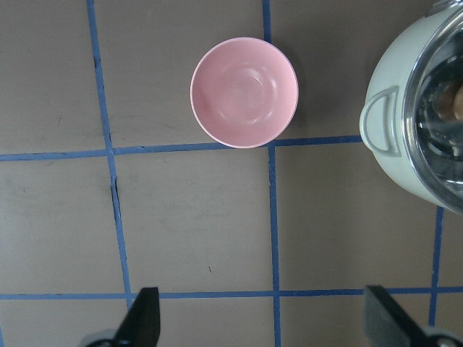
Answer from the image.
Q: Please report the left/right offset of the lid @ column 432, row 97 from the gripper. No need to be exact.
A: right by 23 cm
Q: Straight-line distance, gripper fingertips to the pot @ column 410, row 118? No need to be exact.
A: 27 cm
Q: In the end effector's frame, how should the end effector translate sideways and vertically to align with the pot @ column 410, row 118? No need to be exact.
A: right by 17 cm, up by 9 cm
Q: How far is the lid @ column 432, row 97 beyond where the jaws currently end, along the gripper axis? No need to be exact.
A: 26 cm
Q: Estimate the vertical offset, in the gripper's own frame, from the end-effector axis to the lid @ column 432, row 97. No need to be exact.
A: up by 12 cm
